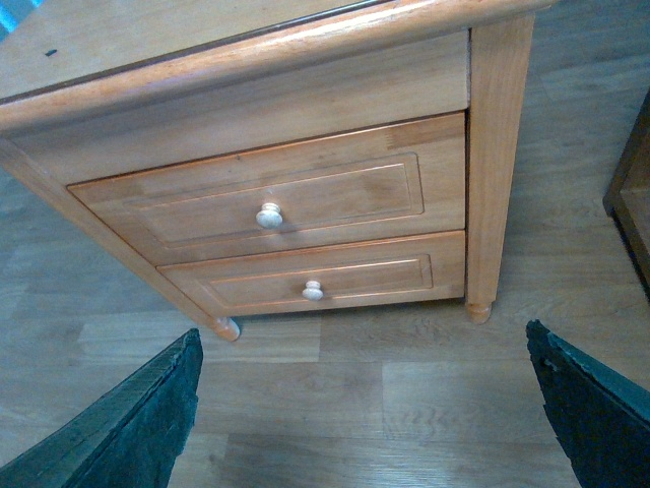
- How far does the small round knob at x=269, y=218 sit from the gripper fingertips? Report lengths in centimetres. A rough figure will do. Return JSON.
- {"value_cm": 30}
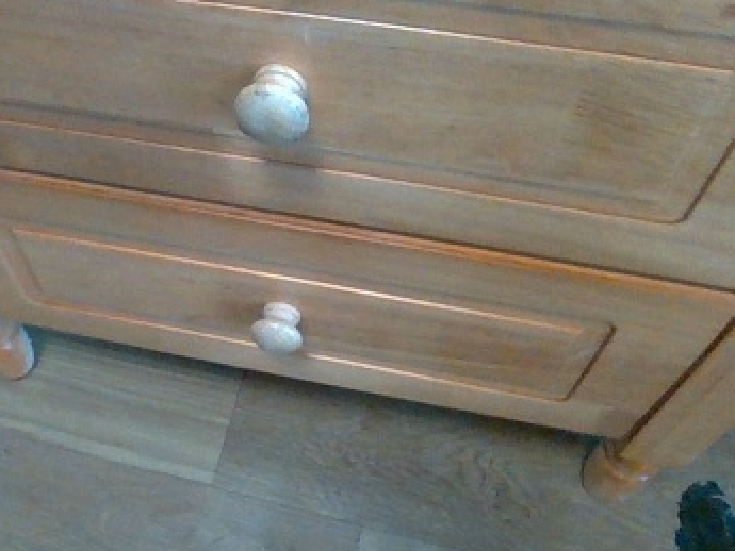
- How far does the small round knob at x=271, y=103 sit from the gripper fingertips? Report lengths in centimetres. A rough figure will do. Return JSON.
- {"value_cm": 20}
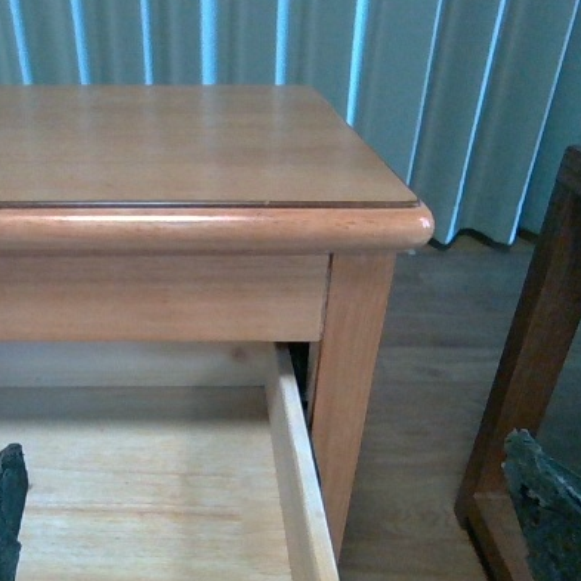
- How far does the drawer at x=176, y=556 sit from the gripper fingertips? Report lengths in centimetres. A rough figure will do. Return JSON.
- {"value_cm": 29}
